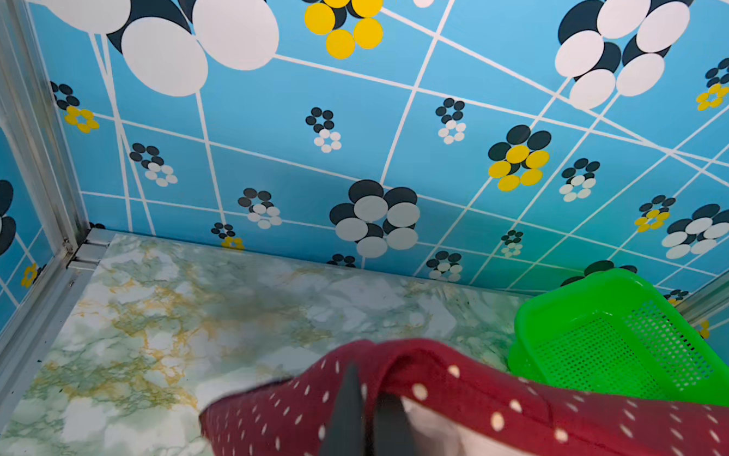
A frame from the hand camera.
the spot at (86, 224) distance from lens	23 in.
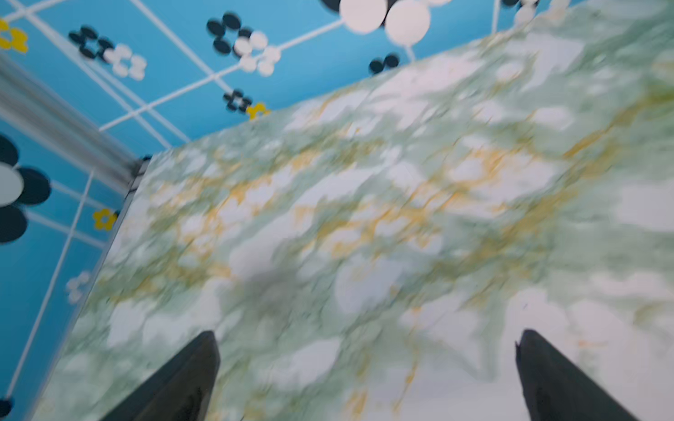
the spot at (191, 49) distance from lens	15 in.
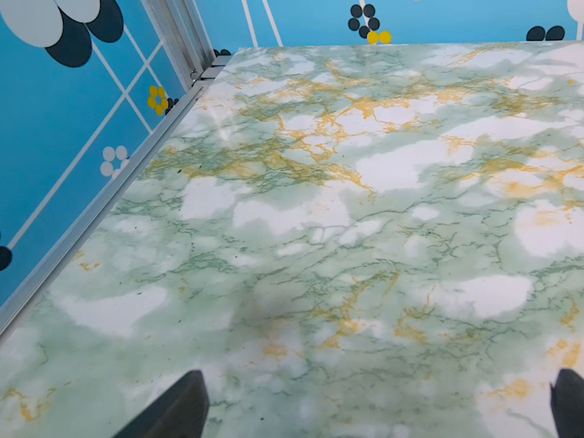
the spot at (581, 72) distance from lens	11 in.
